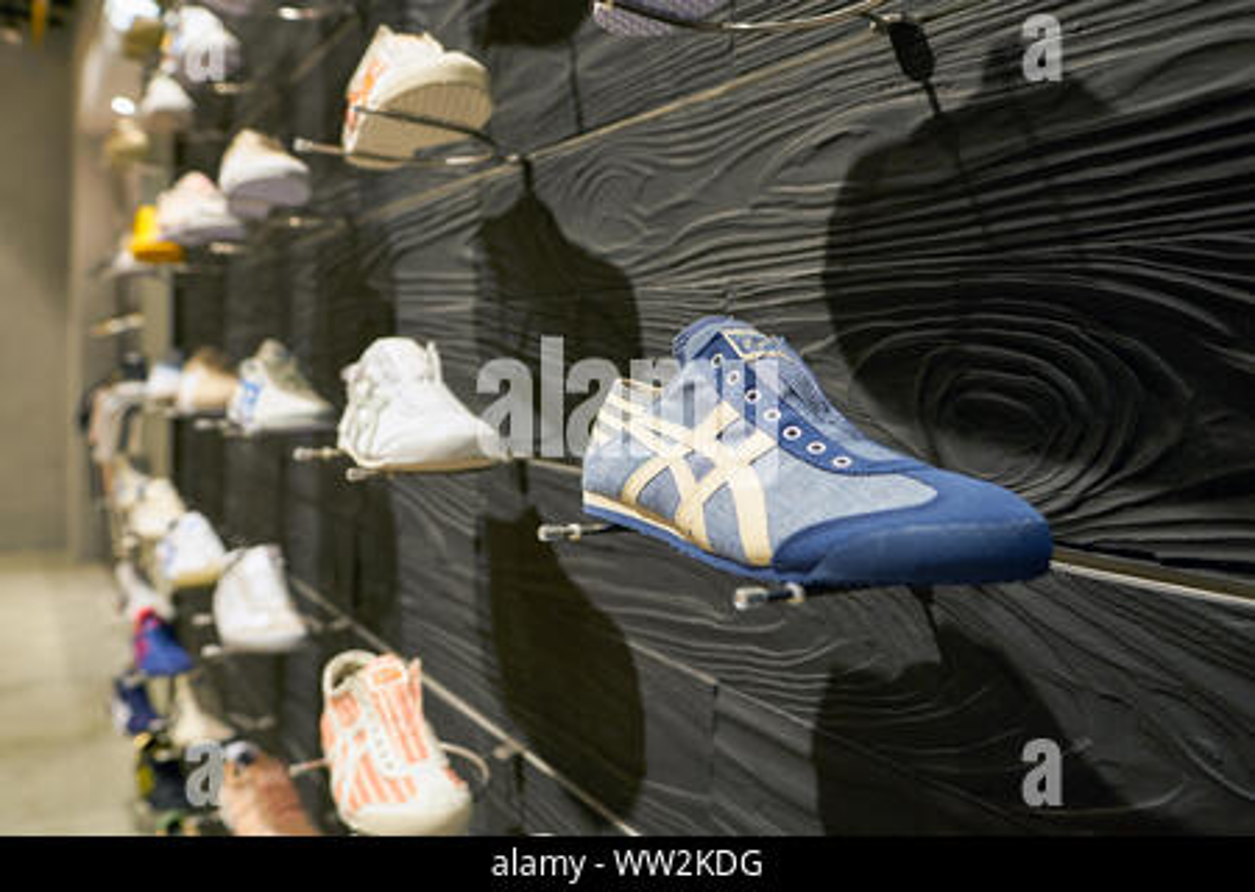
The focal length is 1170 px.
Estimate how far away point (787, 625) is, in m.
0.81
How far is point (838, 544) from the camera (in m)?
0.57
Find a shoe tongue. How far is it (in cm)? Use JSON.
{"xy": [768, 369], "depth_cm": 66.3}
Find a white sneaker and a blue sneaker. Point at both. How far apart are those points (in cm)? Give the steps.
White sneaker: at (386, 751), depth ≈ 100.0 cm
Blue sneaker: at (790, 480), depth ≈ 61.5 cm
Difference in the image plane ≈ 38.1 cm
Depth difference = 100.0 - 61.5 = 38.5 cm
Distance = √(difference in the image plane² + depth difference²) = √(38.1² + 38.5²) = 54.2 cm
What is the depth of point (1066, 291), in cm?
62.7
